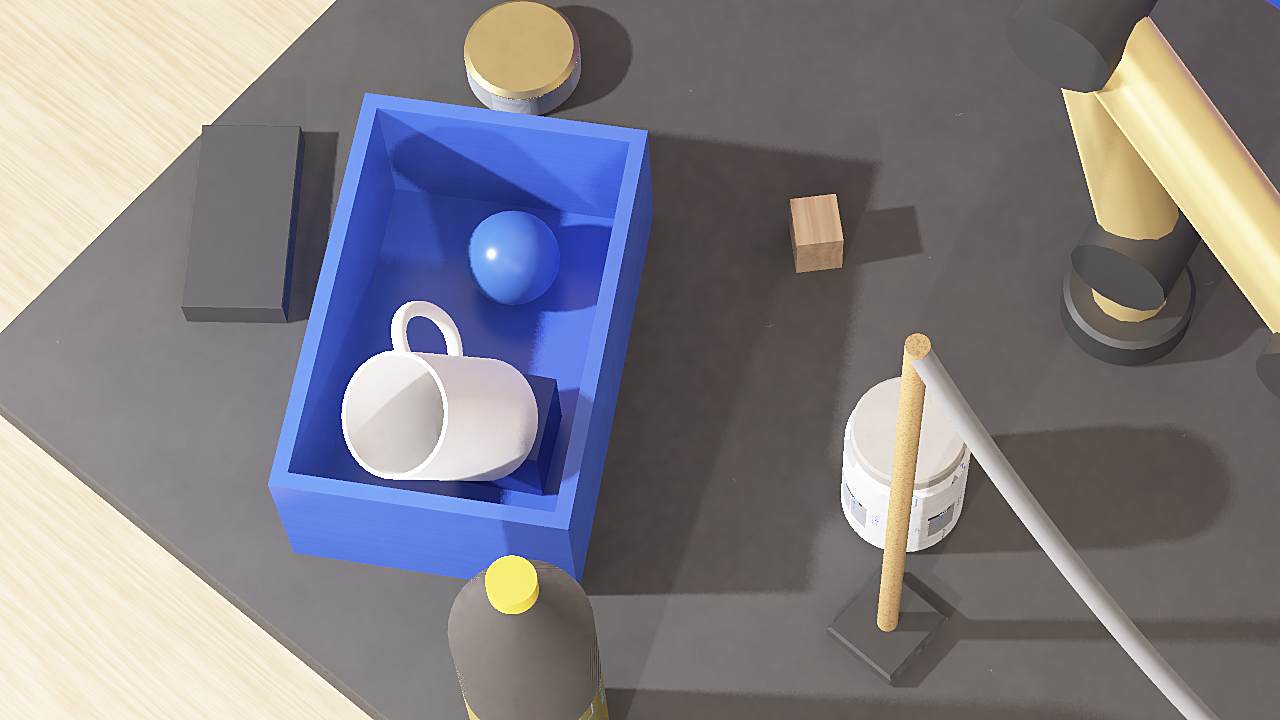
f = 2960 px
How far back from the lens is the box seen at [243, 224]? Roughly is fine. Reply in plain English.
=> Estimated at 2.1 m.
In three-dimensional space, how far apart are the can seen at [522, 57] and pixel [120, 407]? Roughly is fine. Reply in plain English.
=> approx 0.4 m
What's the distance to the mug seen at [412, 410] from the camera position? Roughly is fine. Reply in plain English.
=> The mug seen at [412, 410] sits about 2.0 m away.
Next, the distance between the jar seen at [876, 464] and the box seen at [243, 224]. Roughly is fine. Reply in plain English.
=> Best guess: 0.5 m.
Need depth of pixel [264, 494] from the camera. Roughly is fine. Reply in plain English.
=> About 2.1 m.
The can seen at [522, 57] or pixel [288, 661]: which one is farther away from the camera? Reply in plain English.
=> I think pixel [288, 661].
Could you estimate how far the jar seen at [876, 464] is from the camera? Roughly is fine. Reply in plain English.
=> Roughly 1.9 m.
